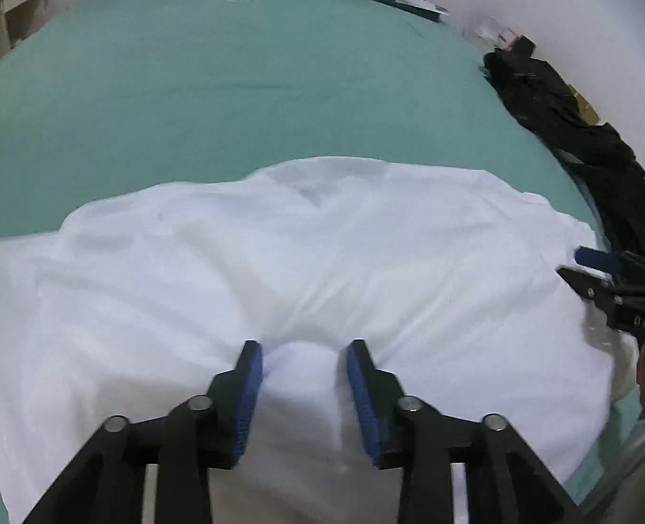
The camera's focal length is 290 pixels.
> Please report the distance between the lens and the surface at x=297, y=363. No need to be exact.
About 12 cm.
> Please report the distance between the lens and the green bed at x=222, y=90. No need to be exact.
About 23 cm.
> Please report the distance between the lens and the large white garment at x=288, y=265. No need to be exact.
About 15 cm.
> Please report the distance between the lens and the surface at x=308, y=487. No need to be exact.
About 10 cm.
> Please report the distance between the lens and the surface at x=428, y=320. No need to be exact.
About 15 cm.
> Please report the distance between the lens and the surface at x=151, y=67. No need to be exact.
About 23 cm.
